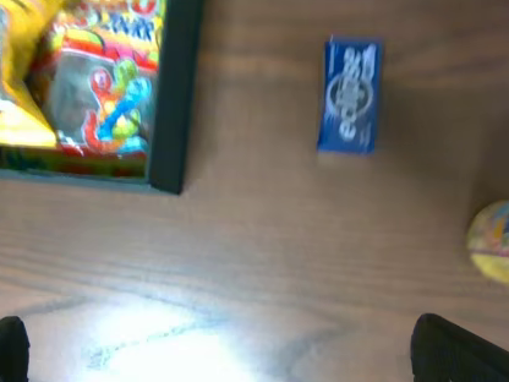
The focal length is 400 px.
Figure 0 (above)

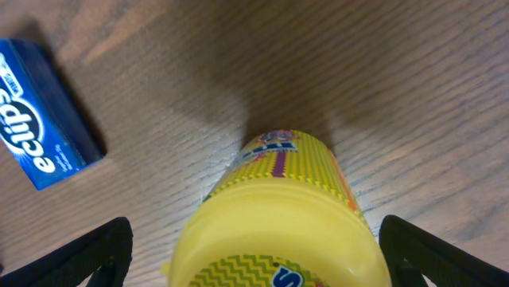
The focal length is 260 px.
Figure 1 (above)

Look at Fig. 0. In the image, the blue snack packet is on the right.
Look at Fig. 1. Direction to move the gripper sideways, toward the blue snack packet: left.
